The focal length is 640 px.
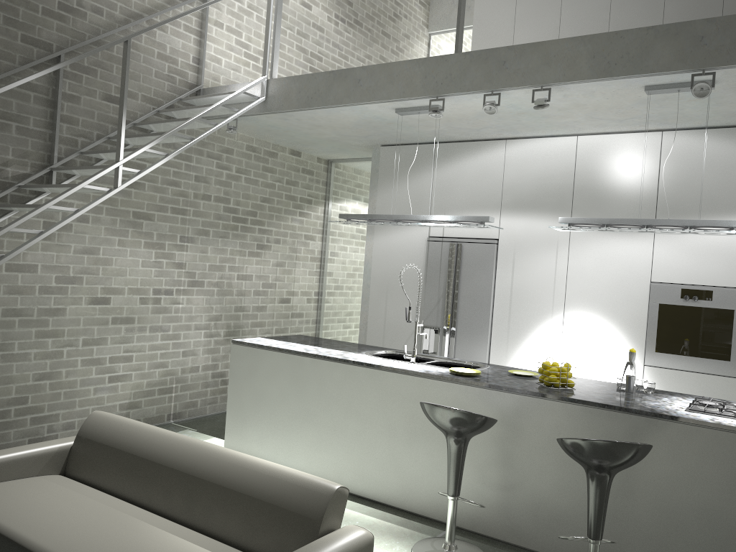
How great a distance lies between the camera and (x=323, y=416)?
15.7 feet

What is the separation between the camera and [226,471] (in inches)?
119

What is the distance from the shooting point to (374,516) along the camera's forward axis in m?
4.28

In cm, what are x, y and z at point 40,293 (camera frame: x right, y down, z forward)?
(-262, 14, 510)

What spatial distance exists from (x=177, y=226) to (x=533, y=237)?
339 cm

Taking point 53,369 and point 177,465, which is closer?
point 177,465

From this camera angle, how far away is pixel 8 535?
2733mm

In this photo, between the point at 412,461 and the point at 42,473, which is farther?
the point at 412,461

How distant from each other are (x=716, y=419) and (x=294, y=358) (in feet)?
9.51

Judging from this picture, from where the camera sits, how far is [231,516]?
9.52 ft

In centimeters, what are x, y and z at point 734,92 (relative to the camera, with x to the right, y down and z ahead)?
(242, -122, 422)

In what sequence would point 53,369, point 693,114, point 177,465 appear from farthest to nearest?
point 53,369 > point 693,114 > point 177,465

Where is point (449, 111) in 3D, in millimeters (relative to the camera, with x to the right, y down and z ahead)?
(674, -1357, 5266)

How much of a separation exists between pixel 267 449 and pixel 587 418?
8.39ft

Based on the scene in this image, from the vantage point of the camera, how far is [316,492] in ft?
9.05

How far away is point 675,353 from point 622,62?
2.46 m

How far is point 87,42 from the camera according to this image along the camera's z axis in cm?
521

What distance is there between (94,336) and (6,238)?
1.12 metres

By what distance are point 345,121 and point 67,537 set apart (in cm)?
422

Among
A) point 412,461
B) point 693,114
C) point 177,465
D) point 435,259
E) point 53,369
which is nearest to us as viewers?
point 177,465

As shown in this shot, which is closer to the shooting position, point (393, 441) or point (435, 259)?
point (393, 441)

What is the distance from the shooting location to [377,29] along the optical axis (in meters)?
8.79

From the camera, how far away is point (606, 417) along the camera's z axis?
3675mm
